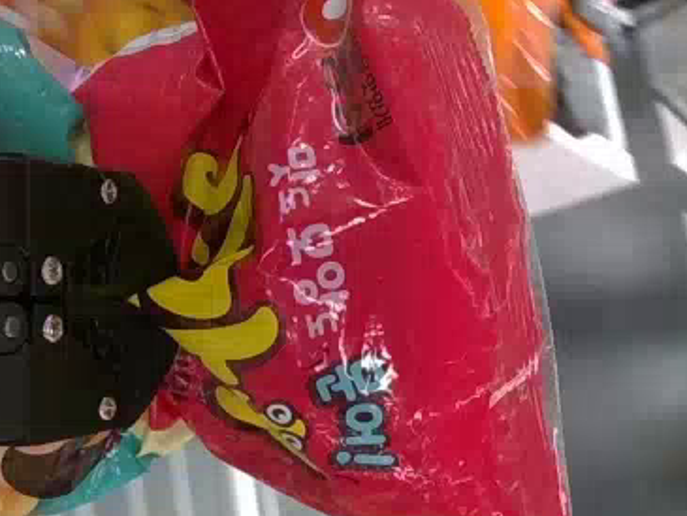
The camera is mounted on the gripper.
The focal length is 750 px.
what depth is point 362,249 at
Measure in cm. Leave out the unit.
13.9
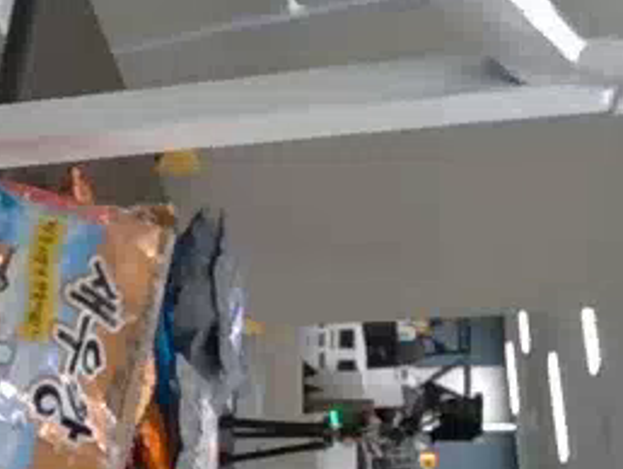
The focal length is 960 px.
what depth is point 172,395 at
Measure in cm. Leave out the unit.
139.3
